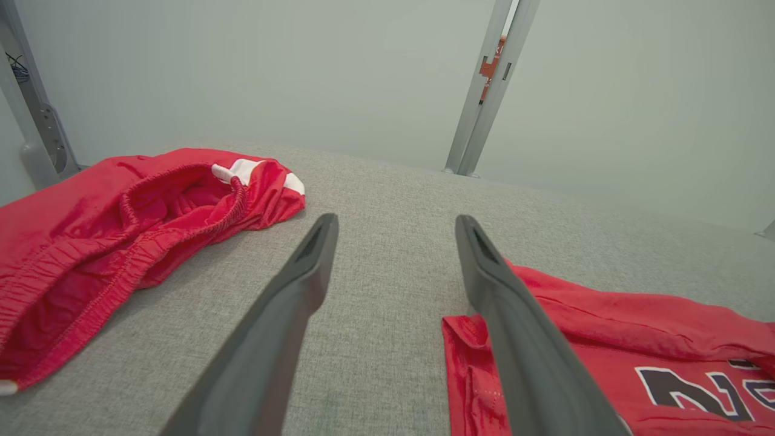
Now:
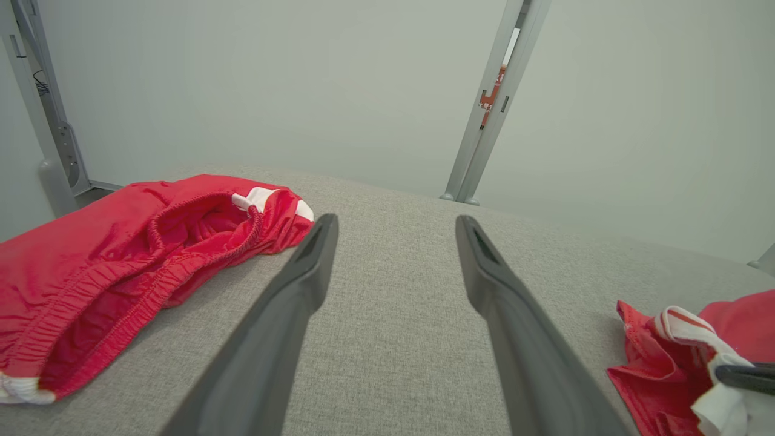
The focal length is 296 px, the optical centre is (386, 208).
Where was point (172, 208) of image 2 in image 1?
[146, 180]
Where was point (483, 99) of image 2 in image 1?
[483, 69]
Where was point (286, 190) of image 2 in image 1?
[273, 162]
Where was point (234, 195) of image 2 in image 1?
[213, 165]
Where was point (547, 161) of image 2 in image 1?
[551, 132]
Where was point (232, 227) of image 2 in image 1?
[215, 202]
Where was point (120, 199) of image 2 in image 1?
[92, 174]
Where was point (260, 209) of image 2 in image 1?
[245, 182]
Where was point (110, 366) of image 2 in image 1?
[81, 351]
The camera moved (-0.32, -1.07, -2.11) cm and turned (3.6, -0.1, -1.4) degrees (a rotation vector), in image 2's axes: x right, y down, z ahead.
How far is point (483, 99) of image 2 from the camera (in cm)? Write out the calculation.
Match in image 1: (483, 69)
Lens distortion: small
With the camera's turn undone = (483, 69) rotated by (-3.6, 0.1, 1.4) degrees = (484, 93)
Shift in y = 93 − 99 = -6 px, too small to triangulate
Estimated depth ≈ 64.6 cm
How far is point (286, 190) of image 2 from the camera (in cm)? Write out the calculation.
Match in image 1: (273, 162)
Lens distortion: small
With the camera's turn undone = (273, 162) rotated by (-3.6, 0.1, 1.4) degrees = (275, 178)
Shift in y = 178 − 190 = -12 px
Pixels from centre = 178 − 208 = -30 px
Depth = (focal length × move down − pixels from centre × move ahead) / shift = (296 × (-1.07) − (-30) × (-2.11)) / (-12) = (-316.72 − 63.3) / (-12) = -380.02 / (-12) = 31.7 cm
